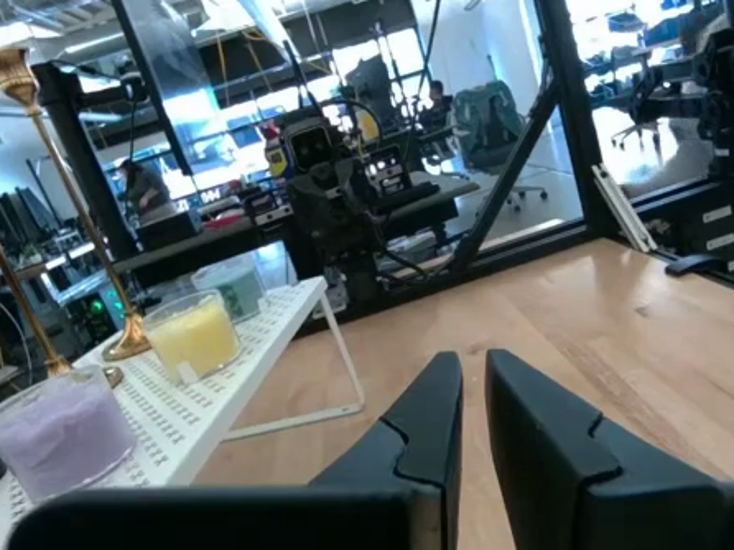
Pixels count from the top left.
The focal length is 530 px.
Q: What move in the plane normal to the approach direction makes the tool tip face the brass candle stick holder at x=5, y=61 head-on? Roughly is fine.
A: Left: 31 centimetres / up: 7 centimetres
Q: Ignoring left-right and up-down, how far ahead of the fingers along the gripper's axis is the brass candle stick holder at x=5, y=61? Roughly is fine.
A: Approx. 32 centimetres
